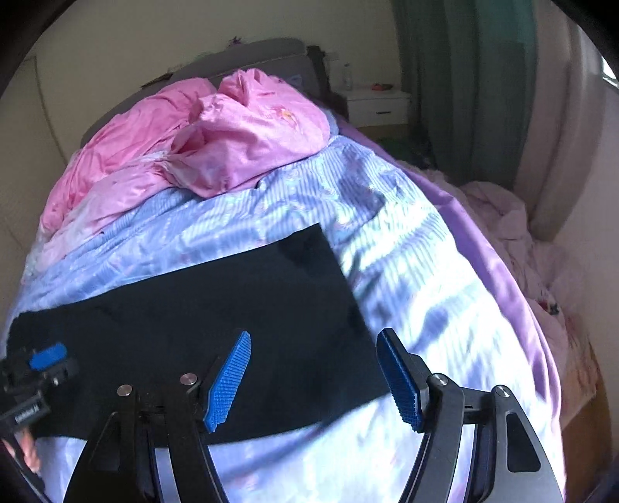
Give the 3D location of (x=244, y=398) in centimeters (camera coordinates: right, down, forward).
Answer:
(-5.4, 10.3, 16.0)

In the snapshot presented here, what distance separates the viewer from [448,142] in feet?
3.470

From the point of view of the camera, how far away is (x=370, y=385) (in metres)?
0.155

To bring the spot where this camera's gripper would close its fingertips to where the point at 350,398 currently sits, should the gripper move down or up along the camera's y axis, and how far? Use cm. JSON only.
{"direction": "down", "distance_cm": 5.9}

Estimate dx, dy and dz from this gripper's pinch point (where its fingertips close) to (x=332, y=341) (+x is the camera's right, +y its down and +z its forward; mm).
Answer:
(14, 22, 50)

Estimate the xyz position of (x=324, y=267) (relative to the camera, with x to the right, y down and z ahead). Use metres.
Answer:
(0.011, 0.001, 0.223)

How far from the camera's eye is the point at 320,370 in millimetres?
167

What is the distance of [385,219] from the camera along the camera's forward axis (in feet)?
0.828

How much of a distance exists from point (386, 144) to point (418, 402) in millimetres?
1643

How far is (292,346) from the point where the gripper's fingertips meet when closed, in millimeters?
61

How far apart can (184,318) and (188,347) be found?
3.4 cm

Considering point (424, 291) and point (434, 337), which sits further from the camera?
point (424, 291)

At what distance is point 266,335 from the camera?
19.0 centimetres

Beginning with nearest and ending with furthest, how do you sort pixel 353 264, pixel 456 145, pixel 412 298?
pixel 412 298
pixel 353 264
pixel 456 145

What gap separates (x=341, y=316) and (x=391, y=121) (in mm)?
1589

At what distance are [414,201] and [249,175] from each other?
0.788 ft

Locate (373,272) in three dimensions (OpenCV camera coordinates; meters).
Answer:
(0.055, 0.006, 0.215)

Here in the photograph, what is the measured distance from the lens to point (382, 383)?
15.4 centimetres

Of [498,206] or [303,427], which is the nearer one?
[303,427]

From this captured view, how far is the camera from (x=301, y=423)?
14.5 cm

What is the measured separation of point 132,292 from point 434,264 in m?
0.357

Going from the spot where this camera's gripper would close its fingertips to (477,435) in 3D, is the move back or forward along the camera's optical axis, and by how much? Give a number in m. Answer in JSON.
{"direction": "back", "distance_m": 0.077}

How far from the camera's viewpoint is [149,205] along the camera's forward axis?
372 millimetres

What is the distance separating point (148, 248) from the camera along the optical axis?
28.7 centimetres

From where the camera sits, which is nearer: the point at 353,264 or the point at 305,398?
the point at 305,398

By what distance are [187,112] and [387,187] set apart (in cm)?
70.2

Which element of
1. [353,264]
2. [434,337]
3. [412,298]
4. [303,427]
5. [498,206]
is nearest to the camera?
[303,427]
